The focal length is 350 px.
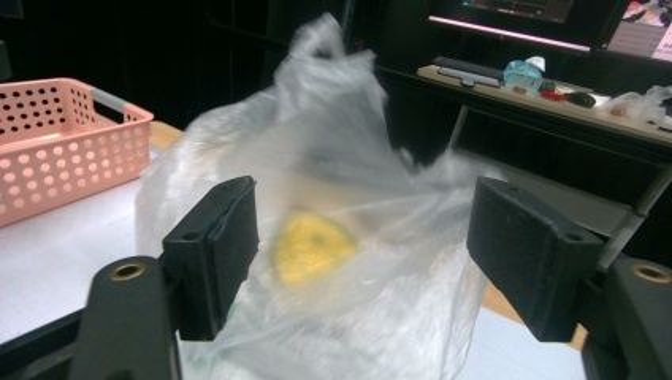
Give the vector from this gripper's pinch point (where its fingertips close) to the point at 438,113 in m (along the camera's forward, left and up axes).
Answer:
(1.467, -0.467, 0.366)

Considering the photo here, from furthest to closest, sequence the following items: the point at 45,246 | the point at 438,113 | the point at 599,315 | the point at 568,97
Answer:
the point at 438,113 > the point at 568,97 > the point at 45,246 > the point at 599,315

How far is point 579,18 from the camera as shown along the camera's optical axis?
3.832ft

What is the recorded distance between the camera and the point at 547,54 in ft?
4.137

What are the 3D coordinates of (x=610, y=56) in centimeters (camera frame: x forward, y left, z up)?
(115.2, -93.3, 45.5)

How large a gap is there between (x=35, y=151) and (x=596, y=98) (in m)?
1.426

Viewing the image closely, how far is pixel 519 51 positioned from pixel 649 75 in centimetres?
40.4

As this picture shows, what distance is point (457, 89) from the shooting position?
3.193 feet

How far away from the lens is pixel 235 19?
4.453 feet

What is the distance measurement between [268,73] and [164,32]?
1.400 feet

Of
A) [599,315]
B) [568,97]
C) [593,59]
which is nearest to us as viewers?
[599,315]

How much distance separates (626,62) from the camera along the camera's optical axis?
113.7cm

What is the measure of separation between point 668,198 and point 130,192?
1.648 m

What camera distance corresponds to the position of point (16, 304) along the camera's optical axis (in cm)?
27.9

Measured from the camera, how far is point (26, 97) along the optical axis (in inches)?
18.86

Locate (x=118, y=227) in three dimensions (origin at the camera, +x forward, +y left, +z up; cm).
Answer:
(37.4, 23.7, -4.0)

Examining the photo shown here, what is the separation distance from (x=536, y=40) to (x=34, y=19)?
5.404ft

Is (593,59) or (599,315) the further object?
(593,59)

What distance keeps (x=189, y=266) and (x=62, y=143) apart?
39.3 centimetres

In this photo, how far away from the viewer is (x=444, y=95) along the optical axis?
0.982 m

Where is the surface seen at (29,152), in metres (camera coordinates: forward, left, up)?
(0.338, 0.303, 0.038)

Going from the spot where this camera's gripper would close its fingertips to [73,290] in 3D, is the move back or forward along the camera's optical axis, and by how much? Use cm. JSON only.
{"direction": "forward", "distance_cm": 18.5}

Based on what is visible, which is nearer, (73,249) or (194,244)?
(194,244)

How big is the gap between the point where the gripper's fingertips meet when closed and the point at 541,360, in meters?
0.308

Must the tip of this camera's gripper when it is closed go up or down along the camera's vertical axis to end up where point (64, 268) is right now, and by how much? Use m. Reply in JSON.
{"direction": "down", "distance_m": 0.064}

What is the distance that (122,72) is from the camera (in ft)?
4.131
